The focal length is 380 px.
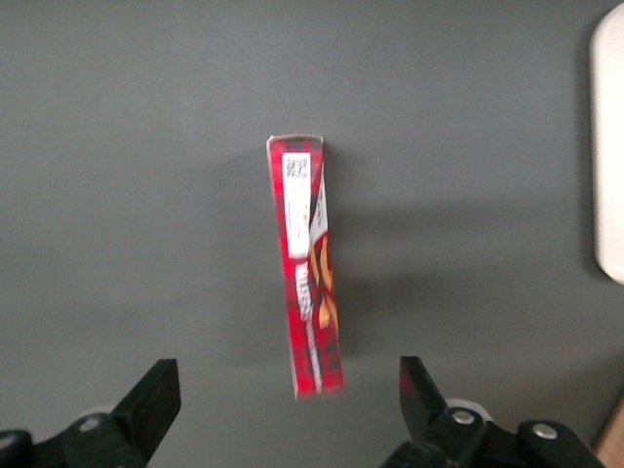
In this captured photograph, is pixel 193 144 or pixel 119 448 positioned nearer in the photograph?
pixel 119 448

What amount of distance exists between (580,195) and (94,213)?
492mm

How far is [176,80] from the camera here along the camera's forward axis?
0.35 meters

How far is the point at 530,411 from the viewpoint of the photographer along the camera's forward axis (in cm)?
44.3

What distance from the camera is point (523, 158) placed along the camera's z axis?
0.37m

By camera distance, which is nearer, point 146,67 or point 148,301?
point 146,67

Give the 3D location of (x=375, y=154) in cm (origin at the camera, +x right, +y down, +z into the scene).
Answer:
(5.9, -8.2, 36.8)

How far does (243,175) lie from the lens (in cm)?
37.2

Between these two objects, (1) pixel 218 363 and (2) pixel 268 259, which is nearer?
(2) pixel 268 259

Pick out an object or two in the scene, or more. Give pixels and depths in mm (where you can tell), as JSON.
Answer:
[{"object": "tray", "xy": [609, 146]}, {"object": "red cookie box", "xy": [310, 268], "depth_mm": 296}]

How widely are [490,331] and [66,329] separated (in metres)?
0.47

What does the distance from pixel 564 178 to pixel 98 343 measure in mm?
521

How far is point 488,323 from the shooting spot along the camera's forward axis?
1.355 ft

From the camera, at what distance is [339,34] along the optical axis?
0.34 m

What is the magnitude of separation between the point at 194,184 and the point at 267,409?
26.8 centimetres

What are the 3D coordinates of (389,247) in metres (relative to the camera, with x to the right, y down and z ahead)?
(0.077, 0.008, 0.391)

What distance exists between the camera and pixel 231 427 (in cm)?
44.5

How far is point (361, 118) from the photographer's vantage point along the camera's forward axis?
359 mm
